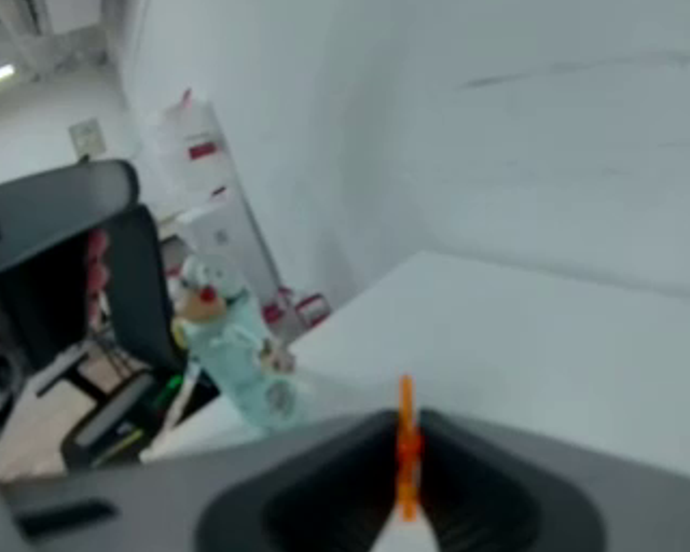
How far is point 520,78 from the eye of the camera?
14.26 inches

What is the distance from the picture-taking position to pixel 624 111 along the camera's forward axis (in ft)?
0.905

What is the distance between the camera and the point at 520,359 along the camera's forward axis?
1.142 feet

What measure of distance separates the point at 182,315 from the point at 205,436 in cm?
21.3

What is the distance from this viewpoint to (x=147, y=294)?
90.3 cm

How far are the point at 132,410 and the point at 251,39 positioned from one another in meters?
1.049

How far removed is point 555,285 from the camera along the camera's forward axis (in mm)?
423

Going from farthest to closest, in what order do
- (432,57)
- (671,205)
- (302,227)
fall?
1. (302,227)
2. (432,57)
3. (671,205)

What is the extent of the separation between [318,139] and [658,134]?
2.458 feet

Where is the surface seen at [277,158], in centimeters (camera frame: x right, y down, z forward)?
(-23.8, -39.4, 106.9)

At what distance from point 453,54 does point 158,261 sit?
843 millimetres

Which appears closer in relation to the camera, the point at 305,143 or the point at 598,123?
the point at 598,123

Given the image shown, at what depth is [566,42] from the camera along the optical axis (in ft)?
0.948

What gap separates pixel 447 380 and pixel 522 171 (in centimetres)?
32.9

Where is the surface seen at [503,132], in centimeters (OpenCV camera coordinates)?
(23.5, -21.9, 42.6)

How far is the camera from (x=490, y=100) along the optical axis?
41.5 cm

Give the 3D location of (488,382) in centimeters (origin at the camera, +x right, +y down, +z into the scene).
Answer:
(16.0, 12.5, 34.1)

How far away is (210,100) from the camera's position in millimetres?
1340

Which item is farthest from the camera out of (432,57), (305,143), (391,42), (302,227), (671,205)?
(302,227)

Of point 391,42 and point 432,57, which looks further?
point 391,42

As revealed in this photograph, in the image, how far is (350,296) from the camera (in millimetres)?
1130

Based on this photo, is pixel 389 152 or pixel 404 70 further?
pixel 389 152

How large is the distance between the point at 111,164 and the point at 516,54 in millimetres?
474
